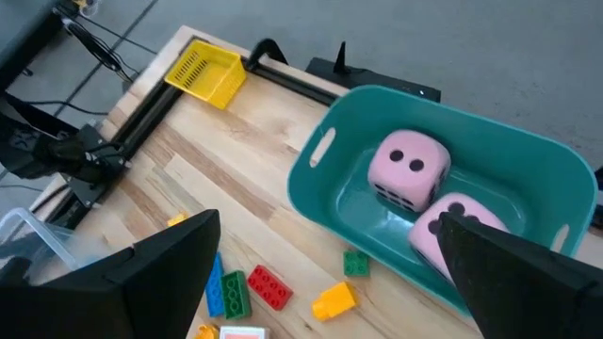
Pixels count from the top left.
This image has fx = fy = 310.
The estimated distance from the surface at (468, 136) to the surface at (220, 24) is 89.9 inches.
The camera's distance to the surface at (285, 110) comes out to 22.7 inches.
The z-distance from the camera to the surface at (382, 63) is 63.5 inches.
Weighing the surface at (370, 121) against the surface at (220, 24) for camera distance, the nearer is the surface at (370, 121).
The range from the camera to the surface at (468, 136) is 14.0 inches.
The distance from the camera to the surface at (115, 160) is 25.5 inches.
